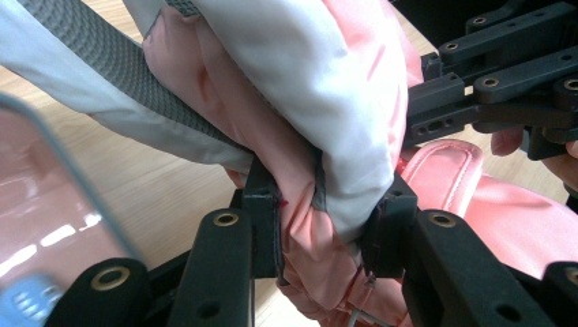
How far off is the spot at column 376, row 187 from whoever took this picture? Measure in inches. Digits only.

2.9

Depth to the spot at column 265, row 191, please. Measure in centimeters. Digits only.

7.7

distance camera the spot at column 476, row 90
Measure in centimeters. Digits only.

10.7

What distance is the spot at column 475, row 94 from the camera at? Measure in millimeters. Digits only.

108

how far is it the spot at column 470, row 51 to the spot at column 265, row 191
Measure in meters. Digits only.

0.113

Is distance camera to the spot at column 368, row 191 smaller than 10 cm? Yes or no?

Yes.

